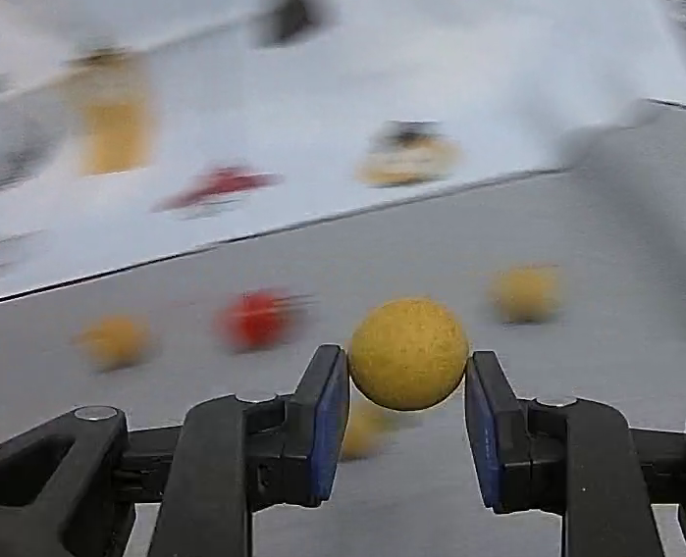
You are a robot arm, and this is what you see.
In three-dimensional space, how far apart are point [476, 536] and point [262, 484]? Give it in centimetres. Tell me briefly.
=> Taking depth into account, point [476, 536] and point [262, 484] are 19.1 cm apart.
In three-dimensional space, how far apart are point [547, 114] and point [468, 169]? Give it in centimetres. Tell me briefly.
=> Taking depth into account, point [547, 114] and point [468, 169] are 6.6 cm apart.
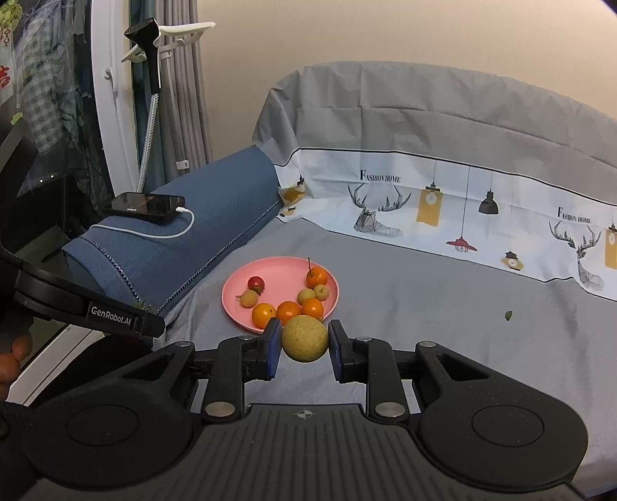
In three-dimensional space, how far apart are point [429, 138] and point [505, 269]? Give it in centimetres. Tell me briefly.
=> Taking depth into account, point [429, 138] and point [505, 269] are 38.8 cm apart.
In three-dimensional space, how far apart are point [466, 233] and point [191, 151]? Give it in centimetres. Tell me briefly.
=> Taking depth into account, point [466, 233] and point [191, 151] are 102.5 cm apart.
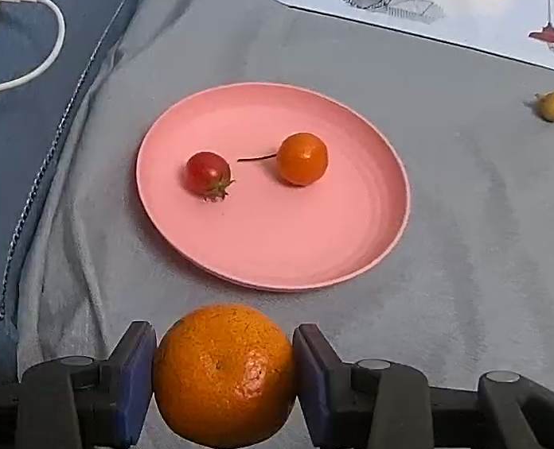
In three-dimensional space, how far apart are point [533, 183] and point [513, 189]? Give it in centimetres. Tell me briefly.
=> Taking depth into account, point [533, 183] and point [513, 189] are 2.7 cm apart.
In three-dimensional space, how far apart are point [200, 110] and point [524, 83]? Give it in centimetres. Tell me briefly.
=> Taking depth into account, point [200, 110] and point [524, 83] are 35.8 cm apart.
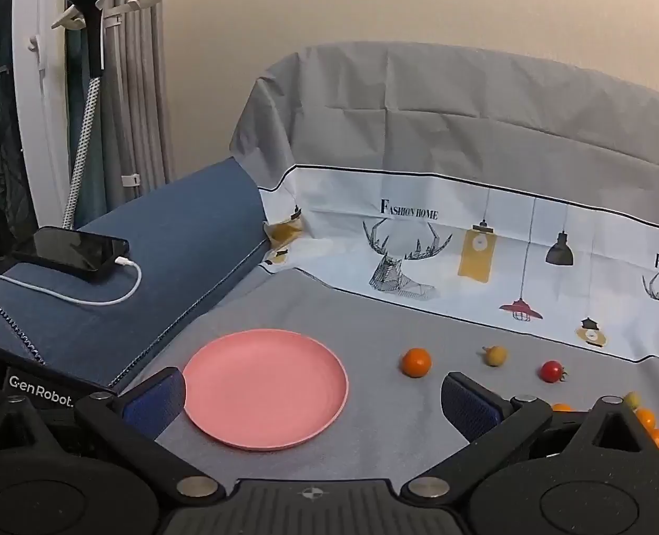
In three-dimensional space, how far apart are point [324, 327] and point [100, 414]? Give it in centimetres. Tell me briefly.
=> Taking depth into account, point [324, 327] and point [100, 414] are 51.9 cm apart.
In three-dimensional space, how far apart are point [456, 389] and point [56, 382]? Give it in centimetres. Tell me briefly.
=> Taking depth into account, point [456, 389] and point [56, 382] are 14.7 cm apart.
